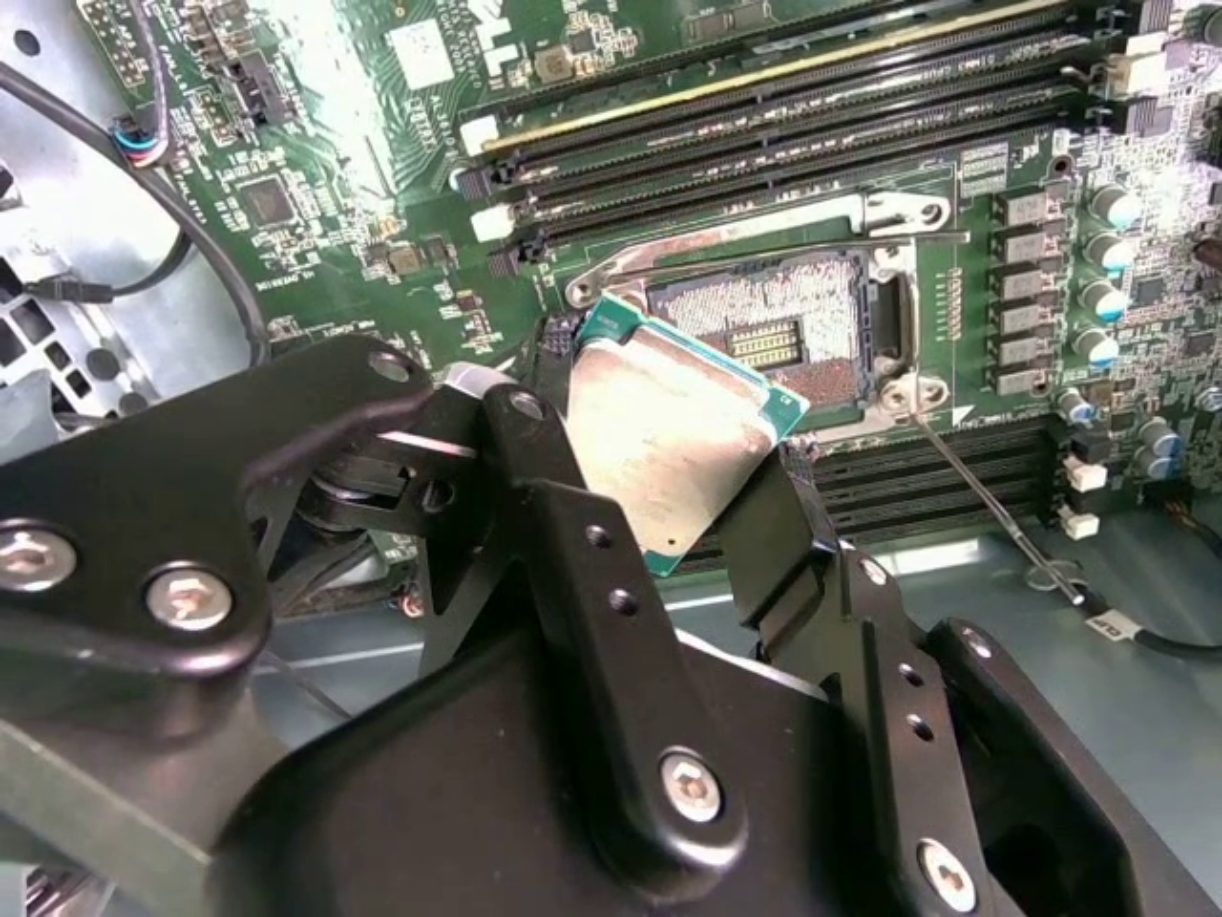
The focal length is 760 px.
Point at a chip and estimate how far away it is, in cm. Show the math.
Location: (264, 199)
Edges: (258, 180), (275, 224)
Apparent size = sqrt((275 - 258)^2 + (224 - 180)^2) = 47 px
True size ≈ 1.2 cm
Distance from the camera = focal length * true size / apparent size = 760 * 1.2 / 47 = 19.4 cm
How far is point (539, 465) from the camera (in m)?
0.108
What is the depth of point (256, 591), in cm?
6.8
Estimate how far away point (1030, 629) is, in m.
0.232
